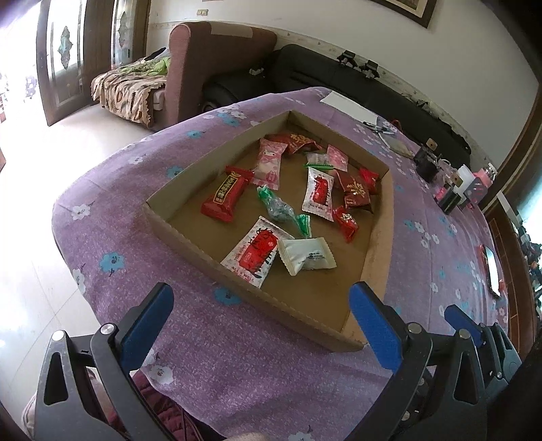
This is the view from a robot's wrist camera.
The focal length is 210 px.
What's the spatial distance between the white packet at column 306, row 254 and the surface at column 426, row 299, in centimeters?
approx. 19.8 cm

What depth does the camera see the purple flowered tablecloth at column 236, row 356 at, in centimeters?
approx. 12.4 cm

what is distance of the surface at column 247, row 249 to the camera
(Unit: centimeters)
approx. 17.4 cm

